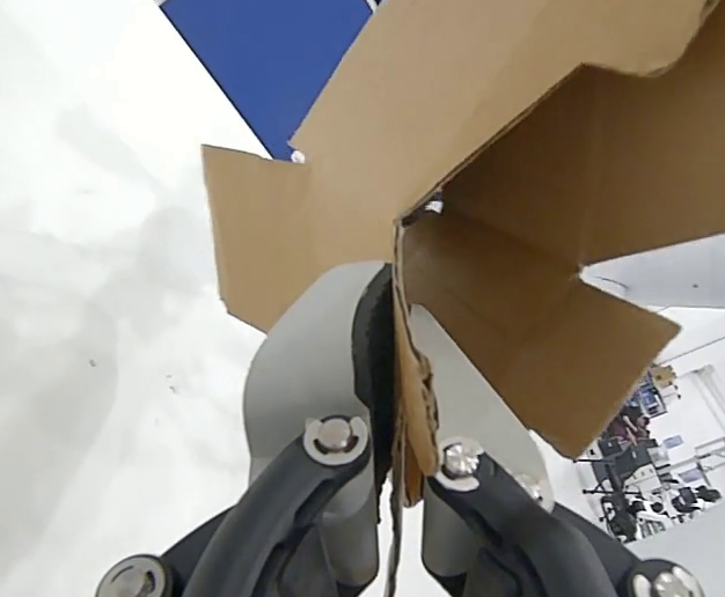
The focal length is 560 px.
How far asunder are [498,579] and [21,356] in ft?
0.851

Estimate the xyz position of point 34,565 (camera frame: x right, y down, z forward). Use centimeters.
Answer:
(-13.4, 10.9, 22.4)

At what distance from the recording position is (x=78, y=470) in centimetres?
26.2

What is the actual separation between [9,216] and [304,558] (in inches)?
11.29

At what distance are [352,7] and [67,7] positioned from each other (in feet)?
2.351

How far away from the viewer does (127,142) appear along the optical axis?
1.361 feet

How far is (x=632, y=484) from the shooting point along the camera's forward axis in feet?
19.519

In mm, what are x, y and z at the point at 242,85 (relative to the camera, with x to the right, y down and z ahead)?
(-232, -414, 1096)

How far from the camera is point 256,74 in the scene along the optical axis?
108.8 centimetres

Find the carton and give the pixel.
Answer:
[543,28]

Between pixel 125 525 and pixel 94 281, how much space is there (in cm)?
13.9

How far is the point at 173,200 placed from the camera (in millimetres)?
431

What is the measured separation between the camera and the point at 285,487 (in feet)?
0.269

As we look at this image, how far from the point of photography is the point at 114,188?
1.241 ft

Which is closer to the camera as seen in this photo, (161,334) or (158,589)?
(158,589)

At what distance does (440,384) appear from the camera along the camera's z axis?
0.106m

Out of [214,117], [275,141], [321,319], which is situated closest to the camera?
[321,319]

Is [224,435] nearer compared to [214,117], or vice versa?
[224,435]
